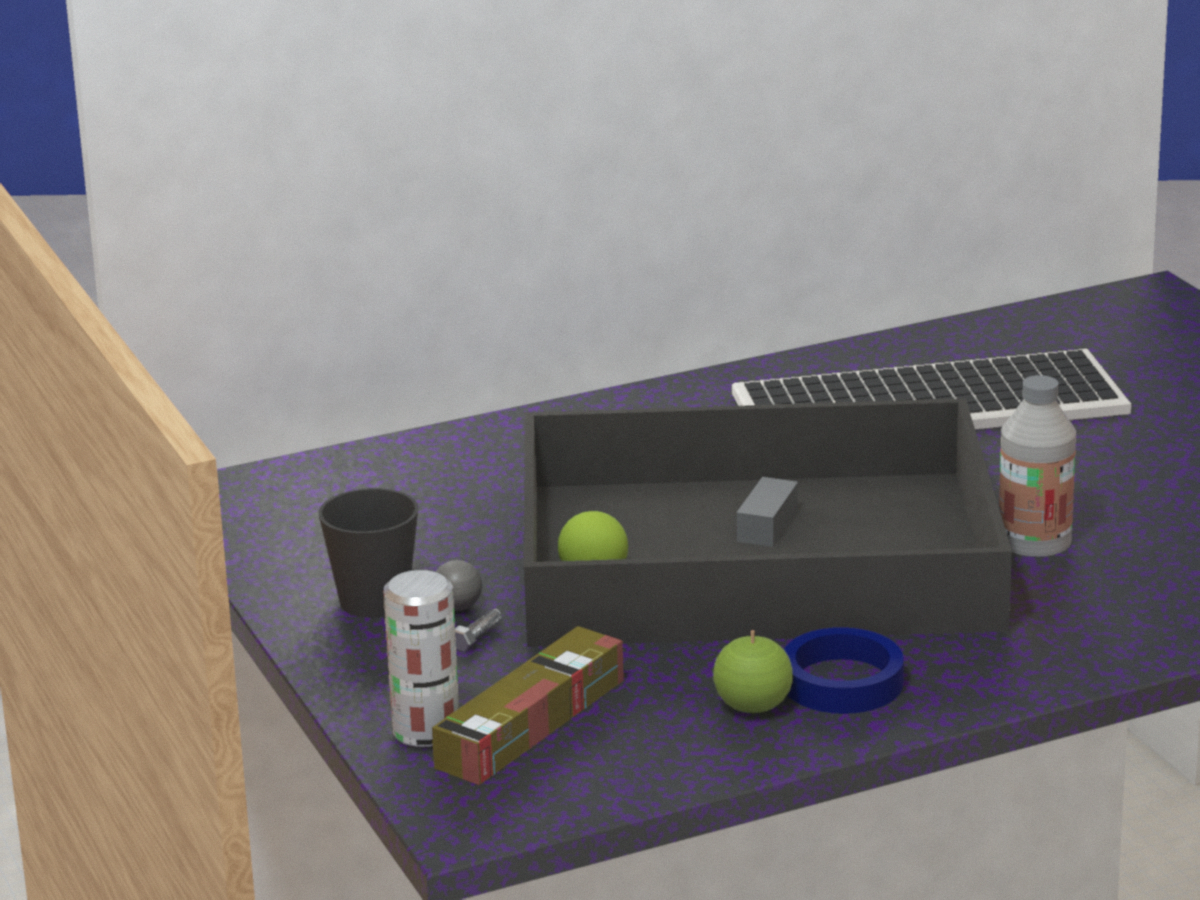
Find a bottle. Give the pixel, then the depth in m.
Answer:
[1037,472], 2.655 m

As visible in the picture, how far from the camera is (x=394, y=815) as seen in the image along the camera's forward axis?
2.341 m

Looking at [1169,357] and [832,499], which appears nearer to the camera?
[832,499]

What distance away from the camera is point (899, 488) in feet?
9.216

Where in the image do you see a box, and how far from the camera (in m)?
[527,705], 2.408 m

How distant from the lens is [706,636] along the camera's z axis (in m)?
2.568

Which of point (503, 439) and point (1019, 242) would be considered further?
point (1019, 242)

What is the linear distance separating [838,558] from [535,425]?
0.383 meters

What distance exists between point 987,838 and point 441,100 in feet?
3.825

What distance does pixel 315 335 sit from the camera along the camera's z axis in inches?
115.29

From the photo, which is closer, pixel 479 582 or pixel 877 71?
pixel 479 582

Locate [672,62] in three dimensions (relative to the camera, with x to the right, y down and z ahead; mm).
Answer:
(69, -371, 2972)

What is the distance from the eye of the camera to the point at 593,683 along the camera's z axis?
247.6cm

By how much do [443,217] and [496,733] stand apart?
712mm

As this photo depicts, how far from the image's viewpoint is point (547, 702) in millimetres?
2427

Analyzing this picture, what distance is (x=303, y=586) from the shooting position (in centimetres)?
267.5

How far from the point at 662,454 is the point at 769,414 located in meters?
0.104

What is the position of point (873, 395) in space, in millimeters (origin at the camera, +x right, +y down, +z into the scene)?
(261, -52, 2961)

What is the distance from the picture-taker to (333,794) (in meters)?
3.141
